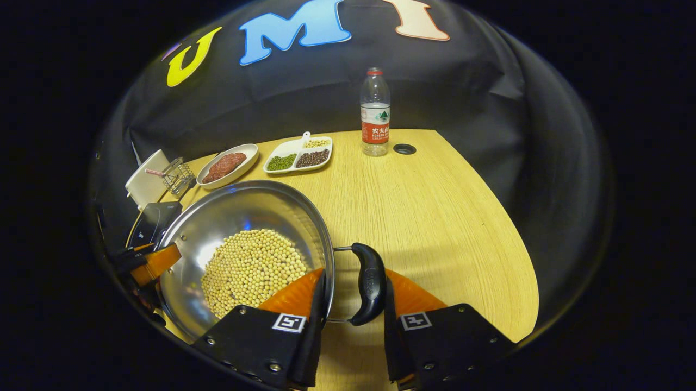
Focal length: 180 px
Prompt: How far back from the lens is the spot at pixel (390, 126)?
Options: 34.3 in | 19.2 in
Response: 19.2 in

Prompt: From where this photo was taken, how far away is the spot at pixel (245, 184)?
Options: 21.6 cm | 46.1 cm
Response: 21.6 cm

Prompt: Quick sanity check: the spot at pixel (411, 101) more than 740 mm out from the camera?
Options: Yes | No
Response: No

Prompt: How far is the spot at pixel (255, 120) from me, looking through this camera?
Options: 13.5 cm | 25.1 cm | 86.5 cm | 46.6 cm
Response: 46.6 cm

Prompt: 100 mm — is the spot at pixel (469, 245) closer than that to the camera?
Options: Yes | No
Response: No

